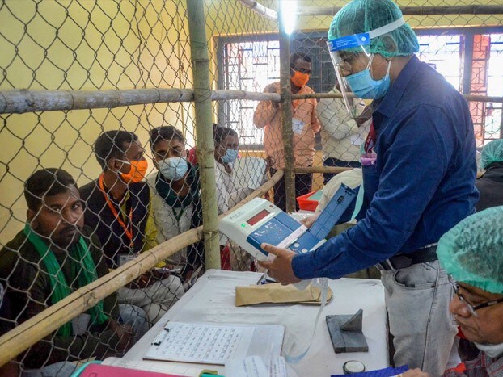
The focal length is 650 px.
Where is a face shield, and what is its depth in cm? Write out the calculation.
Location: (355, 60)
Endpoints: (346, 107), (368, 31)
Span in pixels = √((368 - 346)² + (107 - 31)²) = 79 px
True span ≈ 22.5 cm
Depth = focal length × true span / span in pixels = 650 × 22.5 / 79 = 185.1 cm
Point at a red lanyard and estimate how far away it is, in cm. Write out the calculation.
Location: (116, 215)
Endpoints: (99, 177), (133, 245)
Span in pixels = √((133 - 99)² + (245 - 177)²) = 76 px
True span ≈ 30.6 cm
Depth = focal length × true span / span in pixels = 650 × 30.6 / 76 = 261.7 cm
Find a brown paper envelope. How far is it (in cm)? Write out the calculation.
Location: (277, 295)
Endpoints: (236, 295), (331, 294)
Span in pixels = √((331 - 236)² + (295 - 294)²) = 95 px
True span ≈ 30.8 cm
Depth = focal length × true span / span in pixels = 650 × 30.8 / 95 = 210.7 cm
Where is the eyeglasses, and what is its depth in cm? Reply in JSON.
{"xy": [470, 305], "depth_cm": 146.9}
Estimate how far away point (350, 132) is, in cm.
388.8
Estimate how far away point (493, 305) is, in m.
1.433
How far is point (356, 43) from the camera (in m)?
1.800
